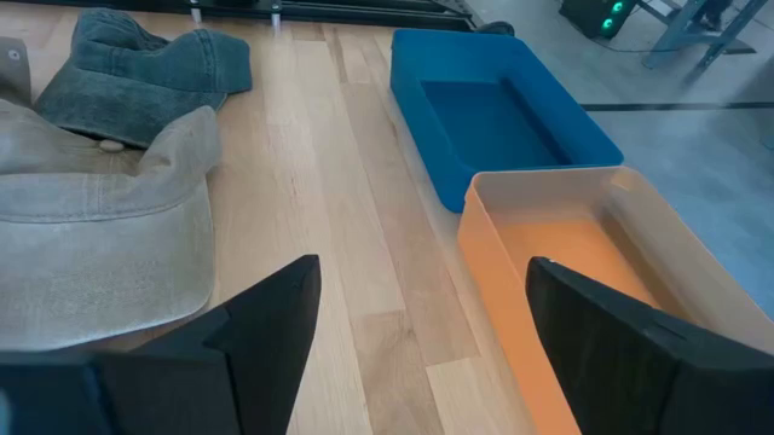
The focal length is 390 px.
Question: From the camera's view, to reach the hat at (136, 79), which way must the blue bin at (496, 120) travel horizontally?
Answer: left

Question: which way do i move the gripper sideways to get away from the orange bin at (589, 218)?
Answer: left

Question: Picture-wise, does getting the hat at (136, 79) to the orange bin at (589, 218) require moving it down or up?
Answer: down

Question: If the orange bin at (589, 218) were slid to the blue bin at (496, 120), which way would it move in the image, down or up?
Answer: up

